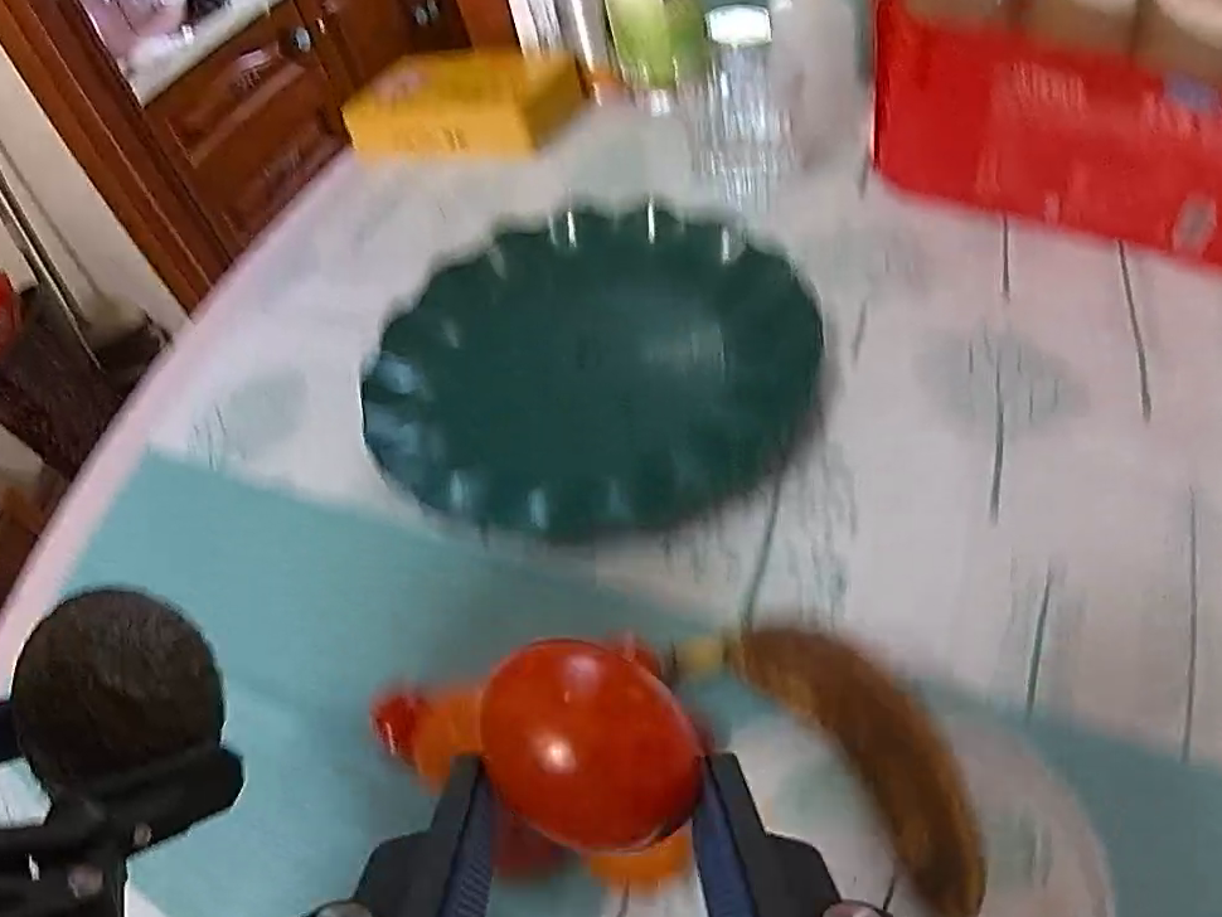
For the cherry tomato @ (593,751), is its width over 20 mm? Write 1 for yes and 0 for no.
1

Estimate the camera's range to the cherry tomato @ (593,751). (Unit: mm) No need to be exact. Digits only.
104

